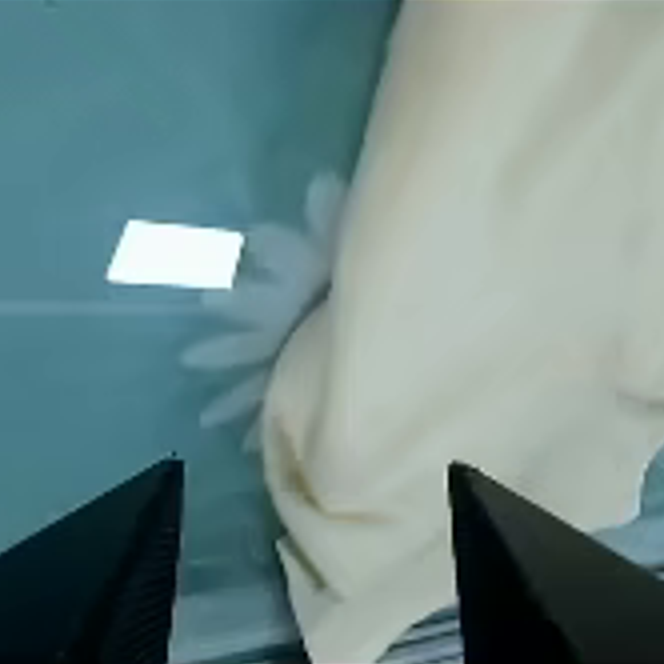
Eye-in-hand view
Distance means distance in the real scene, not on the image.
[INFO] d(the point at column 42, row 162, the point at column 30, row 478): 9.8 cm
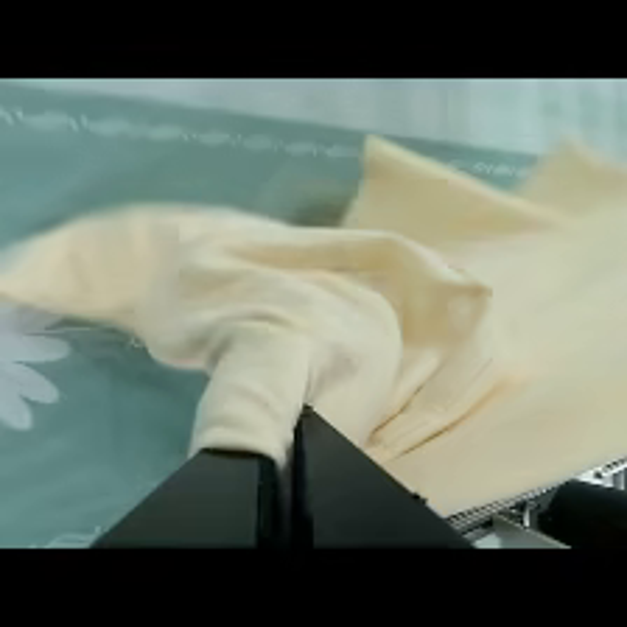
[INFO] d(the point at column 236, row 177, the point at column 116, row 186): 8.4 cm
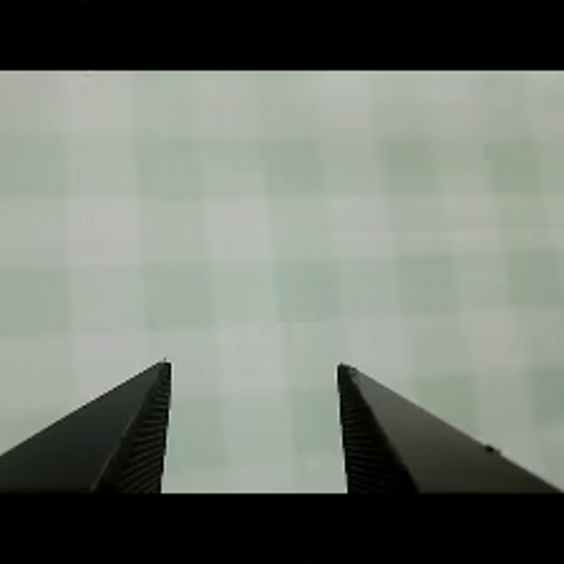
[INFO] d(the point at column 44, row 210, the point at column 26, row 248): 2.3 cm
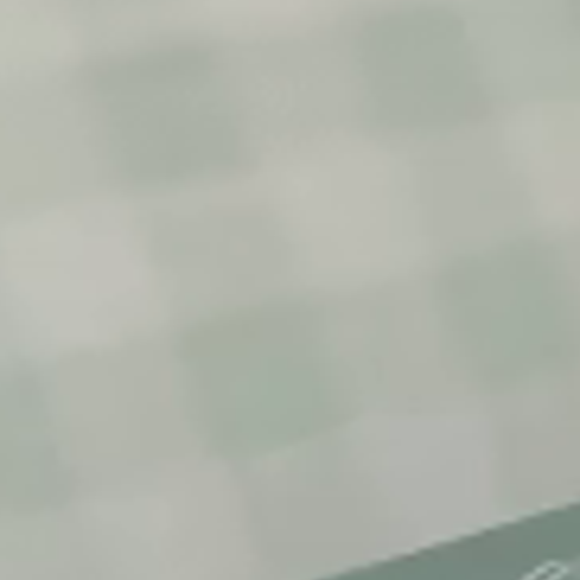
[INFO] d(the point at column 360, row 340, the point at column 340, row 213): 3.8 cm
